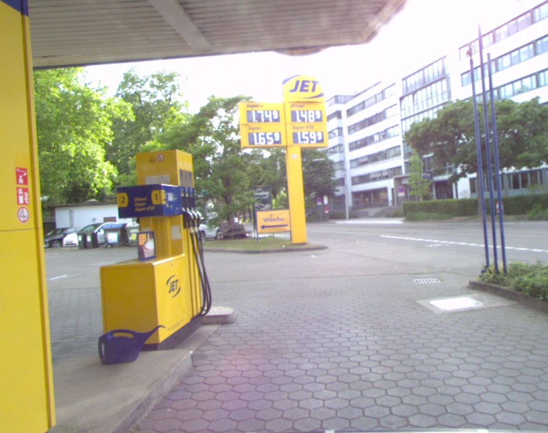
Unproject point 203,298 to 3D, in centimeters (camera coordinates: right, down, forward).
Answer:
(-83, 103, 590)

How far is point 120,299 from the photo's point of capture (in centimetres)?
485

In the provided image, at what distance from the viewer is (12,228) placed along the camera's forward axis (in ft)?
9.22

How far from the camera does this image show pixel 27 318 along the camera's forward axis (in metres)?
2.89

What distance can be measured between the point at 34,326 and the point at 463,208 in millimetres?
42580

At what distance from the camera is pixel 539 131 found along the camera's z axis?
28.4 m

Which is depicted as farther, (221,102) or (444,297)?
(221,102)

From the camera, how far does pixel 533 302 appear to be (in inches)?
239

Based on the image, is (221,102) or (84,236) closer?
(221,102)

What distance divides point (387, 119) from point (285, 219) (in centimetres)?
4991

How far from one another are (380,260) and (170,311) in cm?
1071

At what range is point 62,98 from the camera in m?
38.5

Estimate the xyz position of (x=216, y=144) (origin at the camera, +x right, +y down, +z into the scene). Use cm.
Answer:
(-297, -409, 2616)

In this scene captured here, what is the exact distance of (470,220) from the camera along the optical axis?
33625 millimetres

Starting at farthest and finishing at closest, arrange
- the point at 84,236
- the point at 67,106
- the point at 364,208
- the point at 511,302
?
the point at 364,208
the point at 67,106
the point at 84,236
the point at 511,302

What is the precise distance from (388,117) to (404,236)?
48.3 meters

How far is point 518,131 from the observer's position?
29.1 meters

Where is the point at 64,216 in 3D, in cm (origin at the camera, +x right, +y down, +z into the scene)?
(-1593, -5, 3808)

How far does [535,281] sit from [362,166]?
7224 cm

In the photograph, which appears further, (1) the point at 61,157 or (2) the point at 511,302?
(1) the point at 61,157

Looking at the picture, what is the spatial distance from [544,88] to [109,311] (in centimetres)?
4609

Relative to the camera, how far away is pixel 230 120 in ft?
94.4

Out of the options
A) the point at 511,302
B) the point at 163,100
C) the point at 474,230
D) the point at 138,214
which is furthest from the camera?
the point at 163,100
